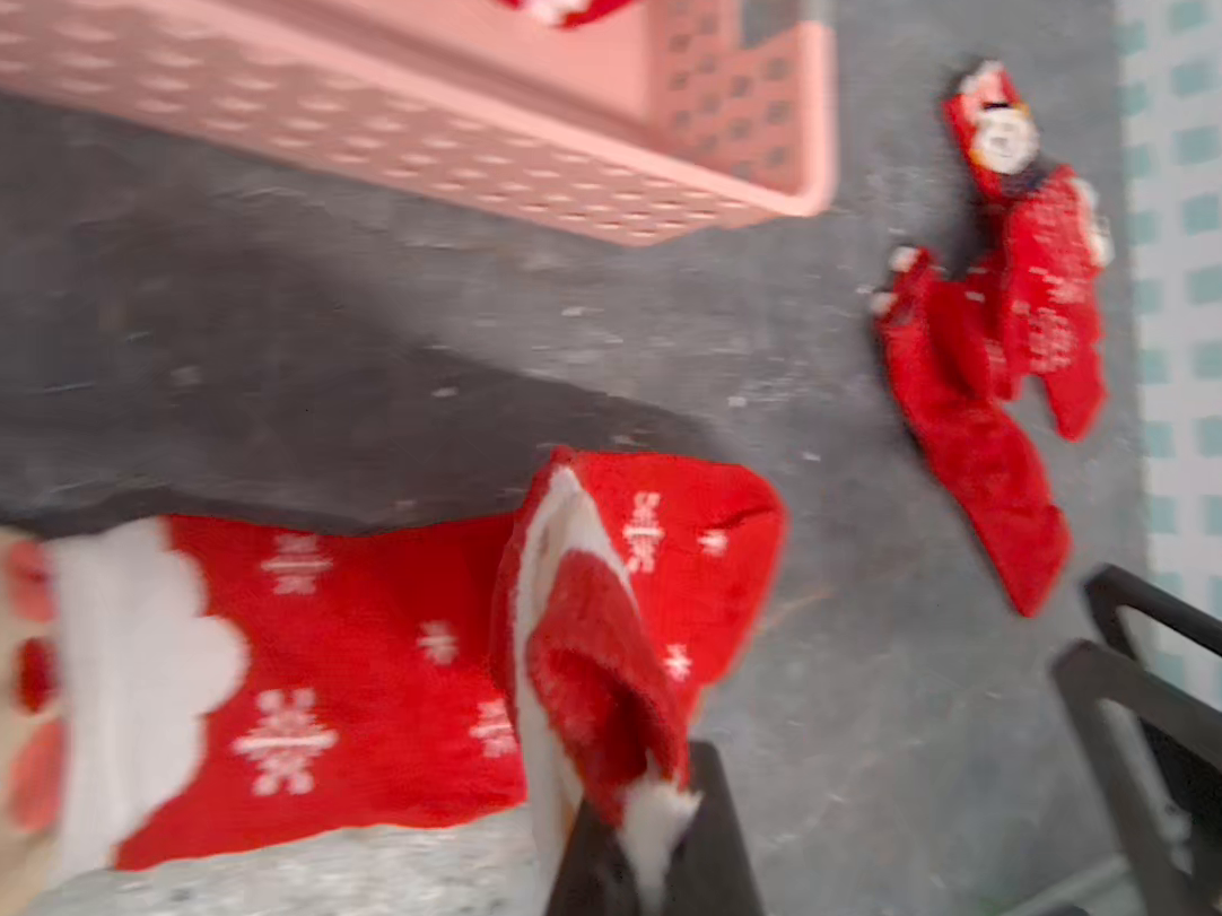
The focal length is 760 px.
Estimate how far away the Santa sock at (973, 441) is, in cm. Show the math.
Actual size ≈ 22.5 cm
Edges: (902, 254), (1037, 610)
Apparent size = √((1037 - 902)² + (610 - 254)²) = 381 px
Distance = focal length × actual size / apparent size = 760 × 22.5 / 381 = 44.9 cm
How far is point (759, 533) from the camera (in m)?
0.29
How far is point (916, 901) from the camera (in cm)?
36.6
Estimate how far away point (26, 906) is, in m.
0.17
